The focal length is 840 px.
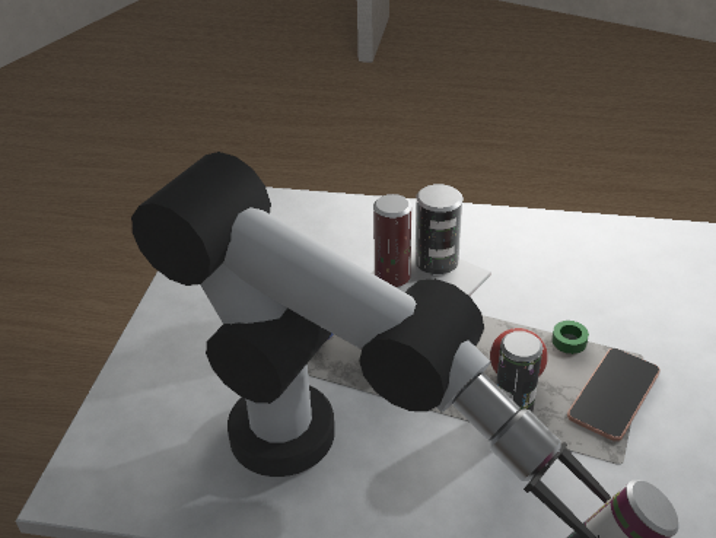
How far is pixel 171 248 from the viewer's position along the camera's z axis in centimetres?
90.8

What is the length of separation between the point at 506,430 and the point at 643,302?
50.5cm

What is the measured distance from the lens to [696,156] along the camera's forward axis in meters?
2.753

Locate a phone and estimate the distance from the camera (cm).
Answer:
(614, 394), 115.4 cm

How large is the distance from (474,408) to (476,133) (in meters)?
2.086

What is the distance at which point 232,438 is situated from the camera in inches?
42.61

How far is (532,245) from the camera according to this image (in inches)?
56.31

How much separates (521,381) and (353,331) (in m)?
0.255

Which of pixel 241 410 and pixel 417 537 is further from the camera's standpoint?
pixel 241 410

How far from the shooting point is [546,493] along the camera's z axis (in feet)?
2.914

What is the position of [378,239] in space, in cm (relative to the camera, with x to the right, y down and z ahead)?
(2.8, -4.1, 116.5)

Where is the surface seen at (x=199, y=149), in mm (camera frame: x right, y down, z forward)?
(-543, -408, 2860)

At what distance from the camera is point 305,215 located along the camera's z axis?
1516 millimetres

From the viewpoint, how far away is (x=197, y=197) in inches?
35.06

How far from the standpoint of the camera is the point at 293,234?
93.7cm

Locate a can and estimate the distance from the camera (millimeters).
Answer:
[519, 368], 1047 millimeters

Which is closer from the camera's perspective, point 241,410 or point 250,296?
point 250,296

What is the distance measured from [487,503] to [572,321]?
342 millimetres

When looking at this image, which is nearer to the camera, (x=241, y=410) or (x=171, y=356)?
(x=241, y=410)
